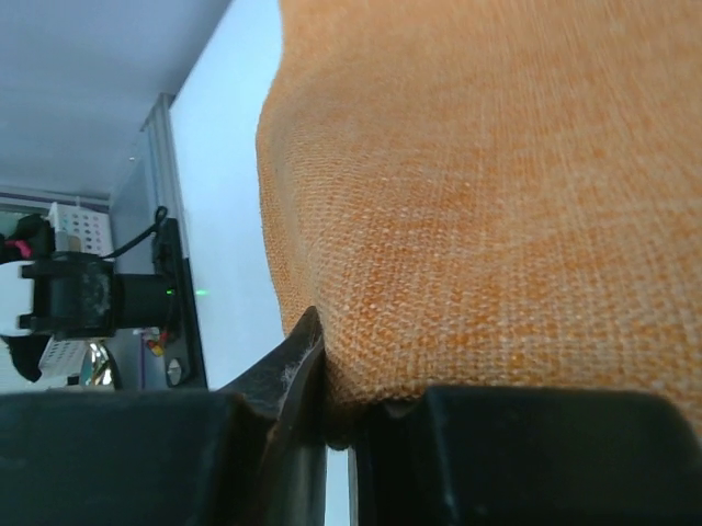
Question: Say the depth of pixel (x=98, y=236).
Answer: That's 716 mm.

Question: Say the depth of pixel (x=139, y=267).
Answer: That's 591 mm.

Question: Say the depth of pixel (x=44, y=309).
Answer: That's 396 mm.

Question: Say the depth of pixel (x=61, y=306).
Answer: That's 406 mm.

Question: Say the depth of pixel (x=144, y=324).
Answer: That's 487 mm.

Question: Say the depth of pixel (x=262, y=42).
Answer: That's 414 mm.

